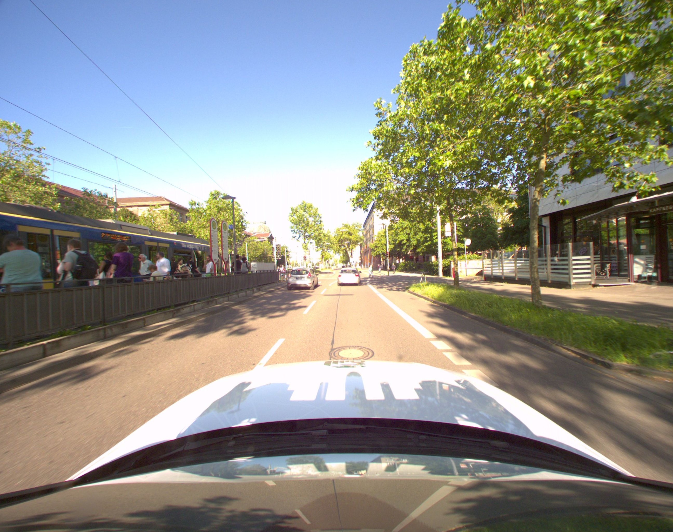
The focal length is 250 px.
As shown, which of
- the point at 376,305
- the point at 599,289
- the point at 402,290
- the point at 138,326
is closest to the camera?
the point at 138,326

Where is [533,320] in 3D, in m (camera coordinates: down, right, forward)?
(1.24, 4.31, 5.63)

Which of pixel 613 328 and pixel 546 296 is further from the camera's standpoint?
pixel 546 296

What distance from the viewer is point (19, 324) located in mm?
3838

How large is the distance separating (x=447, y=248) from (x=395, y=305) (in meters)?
20.3

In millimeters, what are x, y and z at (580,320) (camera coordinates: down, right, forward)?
(1061, 4564, 4809)

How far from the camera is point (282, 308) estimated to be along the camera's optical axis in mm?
9343

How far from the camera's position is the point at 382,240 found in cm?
5546

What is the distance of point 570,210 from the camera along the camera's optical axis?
54.0ft

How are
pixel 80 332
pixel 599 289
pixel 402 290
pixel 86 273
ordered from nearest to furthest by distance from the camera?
pixel 80 332 < pixel 86 273 < pixel 599 289 < pixel 402 290

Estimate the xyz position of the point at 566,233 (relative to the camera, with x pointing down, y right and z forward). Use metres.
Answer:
(-2.08, 15.56, 17.36)

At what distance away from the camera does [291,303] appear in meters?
10.6

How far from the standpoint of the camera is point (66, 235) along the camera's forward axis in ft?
26.0

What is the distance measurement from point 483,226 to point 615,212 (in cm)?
3037

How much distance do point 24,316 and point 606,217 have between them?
67.5 ft

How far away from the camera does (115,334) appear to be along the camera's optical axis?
526 centimetres

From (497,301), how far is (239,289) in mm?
10933

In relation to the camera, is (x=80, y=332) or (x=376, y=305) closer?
(x=80, y=332)

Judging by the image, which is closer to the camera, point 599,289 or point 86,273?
point 86,273

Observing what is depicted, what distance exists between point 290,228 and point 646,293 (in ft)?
112

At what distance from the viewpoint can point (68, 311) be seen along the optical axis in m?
4.53

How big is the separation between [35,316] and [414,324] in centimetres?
722

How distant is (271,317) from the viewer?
7.59 m
